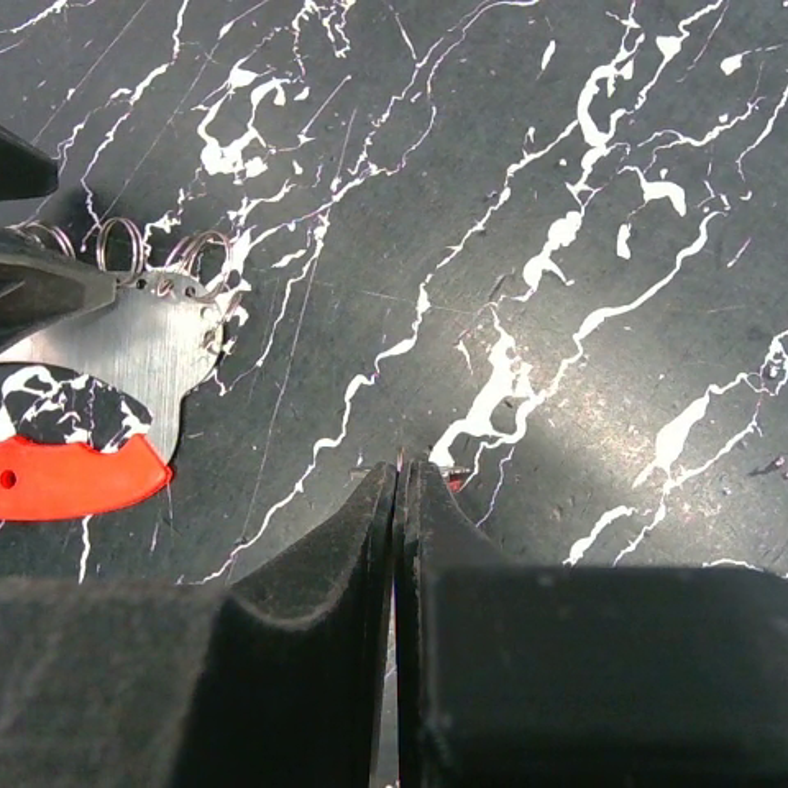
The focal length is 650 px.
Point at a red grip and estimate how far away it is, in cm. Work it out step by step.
Position in the image: (12, 480)
Endpoints: (38, 520), (40, 446)
Size in pixels = sqrt((40 - 38)**2 + (520 - 446)**2) = 74 px
Real size ~ 2.6 cm
Distance from the camera = focal length * real size / size in pixels = 650 * 2.6 / 74 = 22.8 cm
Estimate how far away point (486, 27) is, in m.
0.22
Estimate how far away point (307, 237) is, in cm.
22.2
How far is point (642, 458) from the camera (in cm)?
20.4
